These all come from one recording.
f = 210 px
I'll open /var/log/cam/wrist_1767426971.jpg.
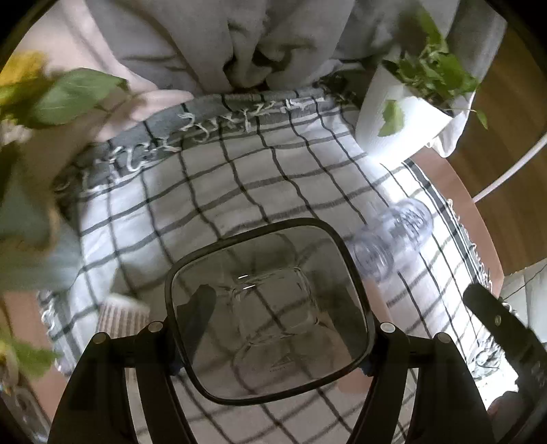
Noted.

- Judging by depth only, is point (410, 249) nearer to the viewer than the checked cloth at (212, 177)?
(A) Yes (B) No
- (A)
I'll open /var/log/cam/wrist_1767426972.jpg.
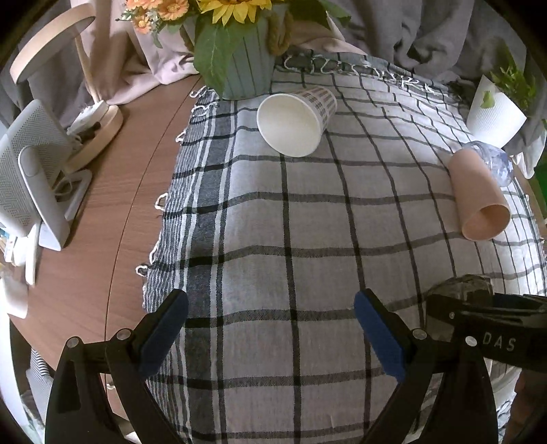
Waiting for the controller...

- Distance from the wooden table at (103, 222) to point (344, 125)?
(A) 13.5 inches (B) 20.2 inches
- (A)
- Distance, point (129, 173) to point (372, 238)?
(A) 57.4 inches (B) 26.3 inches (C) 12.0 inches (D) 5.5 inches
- (C)
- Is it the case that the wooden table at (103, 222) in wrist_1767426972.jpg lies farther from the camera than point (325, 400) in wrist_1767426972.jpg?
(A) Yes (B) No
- (A)
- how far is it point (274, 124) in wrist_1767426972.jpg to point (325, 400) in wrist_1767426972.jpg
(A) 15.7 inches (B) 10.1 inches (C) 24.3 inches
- (B)
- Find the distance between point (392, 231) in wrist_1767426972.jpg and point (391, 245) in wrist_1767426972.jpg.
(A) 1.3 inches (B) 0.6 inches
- (B)
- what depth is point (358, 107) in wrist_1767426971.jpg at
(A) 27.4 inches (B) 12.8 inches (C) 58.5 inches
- (B)
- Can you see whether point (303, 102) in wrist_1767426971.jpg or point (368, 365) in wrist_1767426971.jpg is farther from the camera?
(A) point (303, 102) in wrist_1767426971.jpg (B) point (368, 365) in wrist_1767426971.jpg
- (A)
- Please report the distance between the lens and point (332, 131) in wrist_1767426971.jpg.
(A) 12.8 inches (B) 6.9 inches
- (A)
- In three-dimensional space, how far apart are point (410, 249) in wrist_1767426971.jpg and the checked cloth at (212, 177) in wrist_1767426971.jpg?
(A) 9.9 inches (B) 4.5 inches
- (A)
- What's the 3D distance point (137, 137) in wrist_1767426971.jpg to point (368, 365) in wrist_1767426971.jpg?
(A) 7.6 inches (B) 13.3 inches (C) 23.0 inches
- (B)
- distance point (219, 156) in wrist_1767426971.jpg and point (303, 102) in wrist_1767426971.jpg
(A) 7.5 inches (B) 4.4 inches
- (A)
